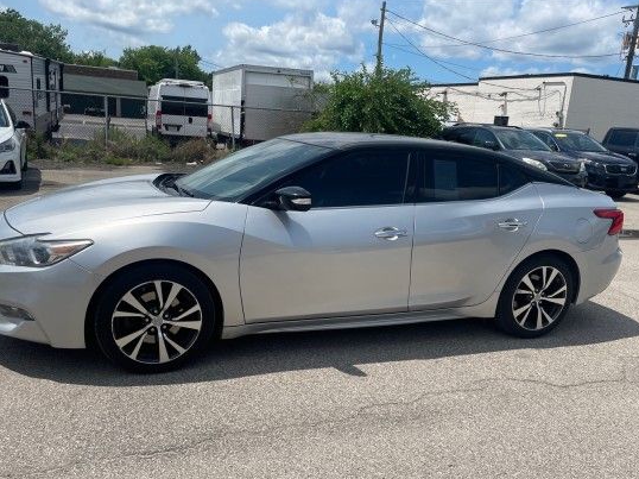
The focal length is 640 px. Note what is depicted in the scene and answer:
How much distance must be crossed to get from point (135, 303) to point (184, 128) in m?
17.3

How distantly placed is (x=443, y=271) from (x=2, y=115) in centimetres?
957

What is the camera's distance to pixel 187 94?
21.6 metres

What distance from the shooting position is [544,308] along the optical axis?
205 inches

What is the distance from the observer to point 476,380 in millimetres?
4336

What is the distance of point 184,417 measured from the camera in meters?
3.53

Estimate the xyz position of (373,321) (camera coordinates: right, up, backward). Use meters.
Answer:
(0.39, -0.59, -4.61)

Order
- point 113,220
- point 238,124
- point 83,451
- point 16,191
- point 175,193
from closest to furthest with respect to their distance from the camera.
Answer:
1. point 83,451
2. point 113,220
3. point 175,193
4. point 16,191
5. point 238,124

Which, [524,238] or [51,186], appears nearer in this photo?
[524,238]

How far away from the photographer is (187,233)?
397 centimetres

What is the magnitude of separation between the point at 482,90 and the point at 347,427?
3740 cm

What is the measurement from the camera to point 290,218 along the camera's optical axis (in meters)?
4.28

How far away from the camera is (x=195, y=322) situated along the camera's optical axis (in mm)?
4040

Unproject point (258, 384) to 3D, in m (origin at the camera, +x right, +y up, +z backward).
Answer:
(-0.38, -0.91, -4.02)

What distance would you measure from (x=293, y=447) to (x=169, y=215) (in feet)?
5.34

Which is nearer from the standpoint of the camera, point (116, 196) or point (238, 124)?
point (116, 196)

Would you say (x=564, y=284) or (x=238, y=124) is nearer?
(x=564, y=284)

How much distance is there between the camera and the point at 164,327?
3.99 meters

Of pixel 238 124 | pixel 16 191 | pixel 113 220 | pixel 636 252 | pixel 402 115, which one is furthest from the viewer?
pixel 238 124

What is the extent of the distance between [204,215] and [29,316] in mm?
1213

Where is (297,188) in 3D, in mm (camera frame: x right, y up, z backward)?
(-143, 331, -4190)

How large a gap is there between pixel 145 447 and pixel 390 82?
15704 millimetres

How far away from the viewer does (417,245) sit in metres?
4.60
